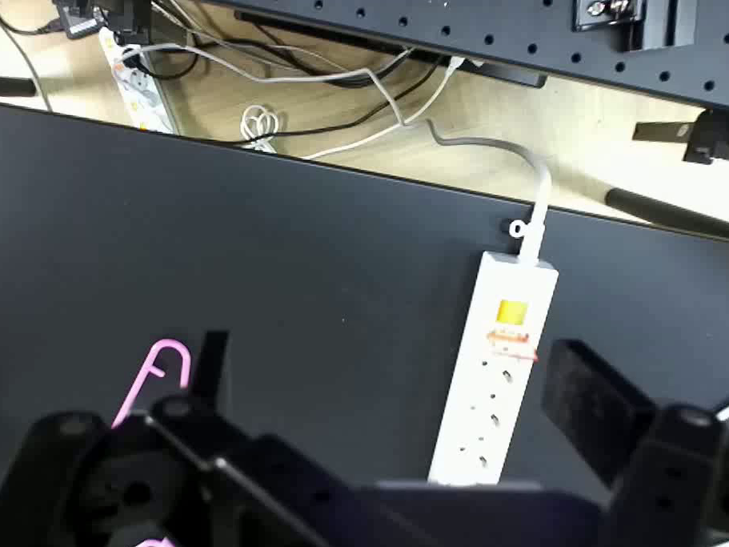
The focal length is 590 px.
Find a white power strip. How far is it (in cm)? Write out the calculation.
Position in the image: (514, 289)
Opposite edges: (456, 363), (526, 381)
Span in the image = √((526 − 456)² + (381 − 363)²) = 72 px
Physical span ≈ 5.8 cm
Depth = focal length × physical span ÷ span in the image = 590 × 5.8 ÷ 72 = 47.5 cm
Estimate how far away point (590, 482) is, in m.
0.553
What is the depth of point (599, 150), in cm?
127.6
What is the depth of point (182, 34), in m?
1.269
